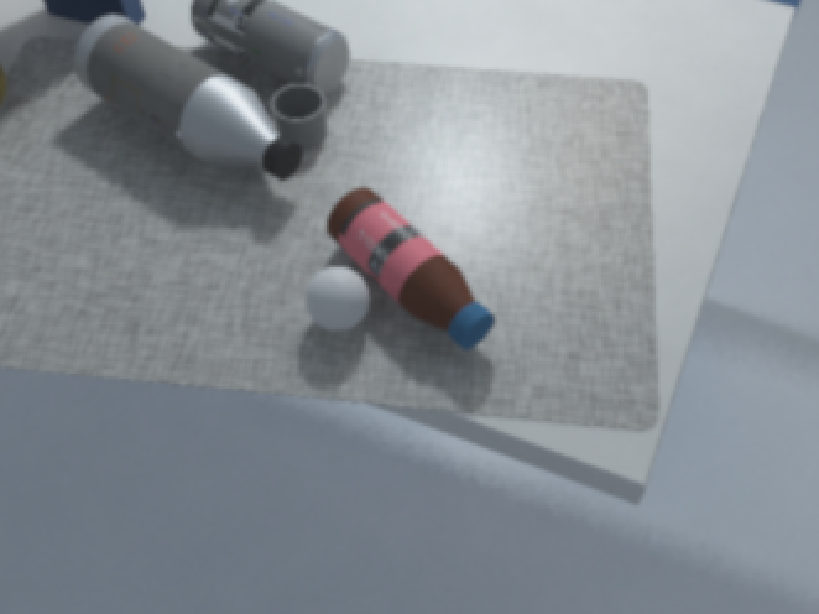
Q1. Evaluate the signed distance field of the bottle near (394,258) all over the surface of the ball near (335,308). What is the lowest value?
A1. 0.9 cm

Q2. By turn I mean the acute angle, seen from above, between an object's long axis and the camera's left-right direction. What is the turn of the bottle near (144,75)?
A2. 38°

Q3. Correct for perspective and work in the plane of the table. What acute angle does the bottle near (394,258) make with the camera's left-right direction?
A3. 50°

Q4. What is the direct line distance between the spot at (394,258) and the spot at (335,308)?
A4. 5.2 cm

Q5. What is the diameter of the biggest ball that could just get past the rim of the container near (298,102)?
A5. 3.8 cm

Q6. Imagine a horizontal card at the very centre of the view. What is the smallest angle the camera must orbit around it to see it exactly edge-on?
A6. 54°

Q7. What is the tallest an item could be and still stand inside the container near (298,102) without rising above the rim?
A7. 2.9 cm

